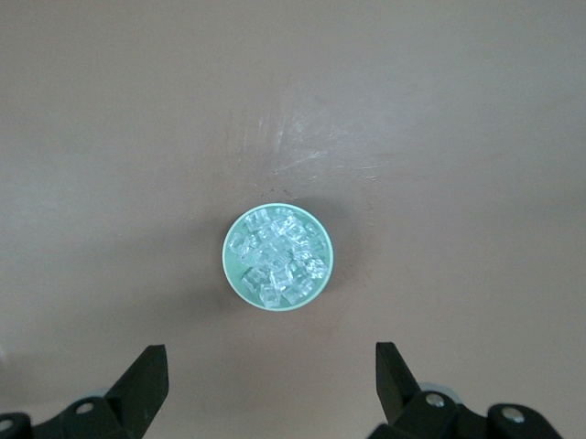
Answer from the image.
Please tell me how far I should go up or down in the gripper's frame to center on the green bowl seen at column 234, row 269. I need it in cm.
down 3.2
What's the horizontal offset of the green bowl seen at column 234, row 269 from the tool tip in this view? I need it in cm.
left 6.1
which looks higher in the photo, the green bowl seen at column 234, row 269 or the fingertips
the green bowl seen at column 234, row 269
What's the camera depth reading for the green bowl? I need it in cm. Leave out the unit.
44.0
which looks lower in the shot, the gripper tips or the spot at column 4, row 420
the spot at column 4, row 420
